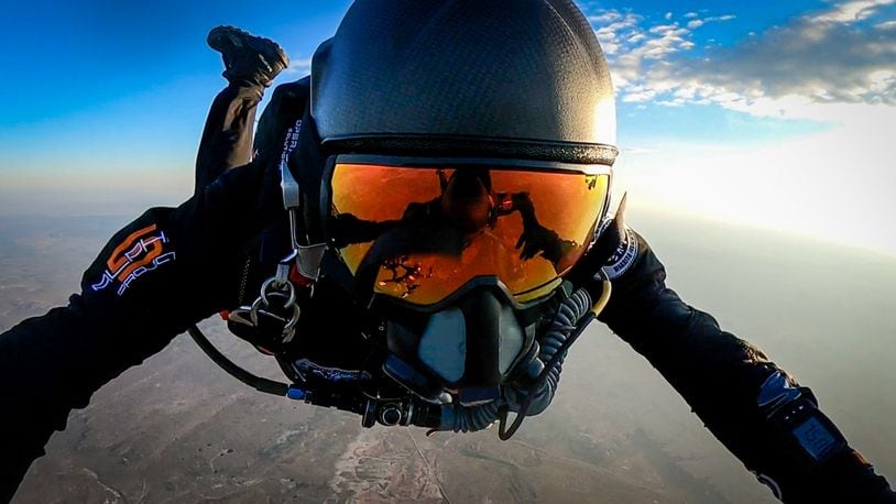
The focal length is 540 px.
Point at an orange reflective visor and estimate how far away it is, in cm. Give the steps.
Pixel: (462, 225)
Opposite edges: (330, 229), (601, 216)
Size in pixels = √((601 - 330)² + (229 - 216)²) = 271 px
Real size ≈ 18.2 cm
Depth = focal length · real size / size in pixels = 540 · 18.2 / 271 = 36.3 cm
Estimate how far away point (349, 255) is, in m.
0.376
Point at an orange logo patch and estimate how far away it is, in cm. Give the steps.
Pixel: (134, 259)
Opposite edges: (94, 289), (164, 234)
Size in pixels = √((164 - 94)² + (289 - 234)²) = 89 px
Real size ≈ 7.3 cm
Depth = focal length · real size / size in pixels = 540 · 7.3 / 89 = 44.3 cm
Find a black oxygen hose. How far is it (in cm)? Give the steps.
Pixel: (237, 369)
Opposite edges: (187, 331), (284, 396)
Size in pixels = √((284 - 187)² + (396 - 331)²) = 117 px
Real size ≈ 10.6 cm
Depth = focal length · real size / size in pixels = 540 · 10.6 / 117 = 48.9 cm
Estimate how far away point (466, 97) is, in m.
0.331
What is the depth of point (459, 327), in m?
0.372
